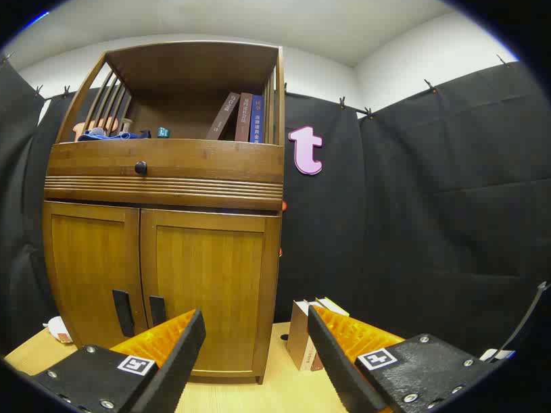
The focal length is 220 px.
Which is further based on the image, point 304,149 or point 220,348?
point 304,149

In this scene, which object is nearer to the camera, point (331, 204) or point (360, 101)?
point (331, 204)

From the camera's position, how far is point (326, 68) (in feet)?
6.182

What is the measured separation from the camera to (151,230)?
35.5 centimetres

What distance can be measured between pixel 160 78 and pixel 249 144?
606 millimetres

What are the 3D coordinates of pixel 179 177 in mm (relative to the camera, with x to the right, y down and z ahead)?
(-179, -63, 376)

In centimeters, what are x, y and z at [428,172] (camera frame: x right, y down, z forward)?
(73.3, -18.3, 83.5)

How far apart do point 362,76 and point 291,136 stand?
1795mm

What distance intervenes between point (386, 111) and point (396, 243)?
898 millimetres

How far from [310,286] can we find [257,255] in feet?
2.500

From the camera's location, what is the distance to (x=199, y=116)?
793mm

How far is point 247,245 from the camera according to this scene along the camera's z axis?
40.5 centimetres

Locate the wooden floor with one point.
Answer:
(236, 411)

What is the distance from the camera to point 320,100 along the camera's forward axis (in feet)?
3.986

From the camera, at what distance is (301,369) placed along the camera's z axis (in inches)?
20.21

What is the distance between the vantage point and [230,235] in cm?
39.6

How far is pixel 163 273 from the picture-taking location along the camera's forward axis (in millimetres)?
359

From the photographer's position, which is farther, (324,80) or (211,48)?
(324,80)
